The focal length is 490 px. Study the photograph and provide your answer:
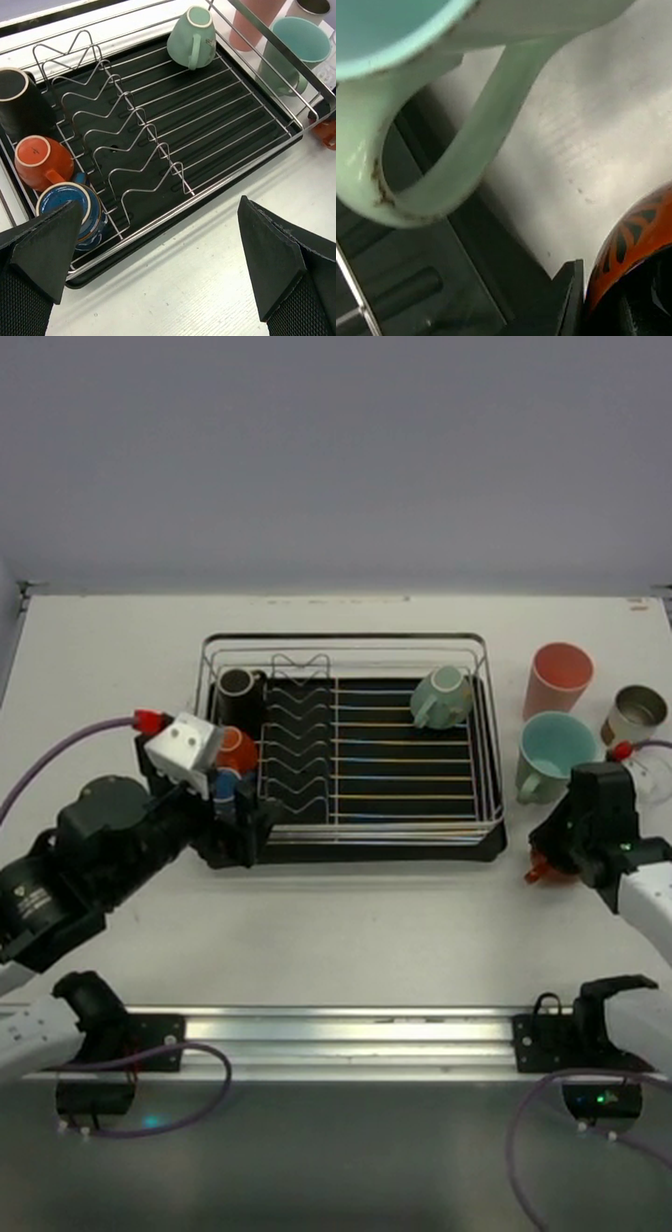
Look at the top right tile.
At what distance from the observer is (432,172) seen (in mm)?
131

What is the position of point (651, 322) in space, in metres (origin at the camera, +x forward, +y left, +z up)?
(0.089, -0.028, -0.030)

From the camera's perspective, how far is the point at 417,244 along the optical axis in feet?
0.63

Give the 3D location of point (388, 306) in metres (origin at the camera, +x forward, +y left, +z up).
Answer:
(0.206, 0.046, -0.057)

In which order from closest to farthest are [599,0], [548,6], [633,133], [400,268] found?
[548,6] < [599,0] < [633,133] < [400,268]

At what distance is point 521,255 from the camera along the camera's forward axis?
0.20 metres

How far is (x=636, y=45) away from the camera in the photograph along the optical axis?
16.9 centimetres

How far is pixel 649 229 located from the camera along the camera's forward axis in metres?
0.10

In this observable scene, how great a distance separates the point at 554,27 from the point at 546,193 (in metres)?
0.08

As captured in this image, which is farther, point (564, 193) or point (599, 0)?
point (564, 193)

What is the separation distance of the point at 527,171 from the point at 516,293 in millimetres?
49

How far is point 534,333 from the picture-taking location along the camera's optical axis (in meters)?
0.09

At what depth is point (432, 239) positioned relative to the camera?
0.19 meters

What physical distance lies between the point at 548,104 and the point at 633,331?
0.392 ft

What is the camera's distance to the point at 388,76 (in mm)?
109

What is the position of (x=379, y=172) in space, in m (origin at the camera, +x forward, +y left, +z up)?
(0.113, 0.026, -0.001)

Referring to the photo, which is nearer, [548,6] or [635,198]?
[548,6]

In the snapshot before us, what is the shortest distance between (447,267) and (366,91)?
0.308ft

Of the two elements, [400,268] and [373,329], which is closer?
[373,329]

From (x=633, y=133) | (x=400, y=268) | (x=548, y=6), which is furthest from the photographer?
(x=400, y=268)

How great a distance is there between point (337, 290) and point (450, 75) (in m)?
0.10

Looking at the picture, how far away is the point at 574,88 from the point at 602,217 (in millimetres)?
50

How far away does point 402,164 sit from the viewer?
18.7cm
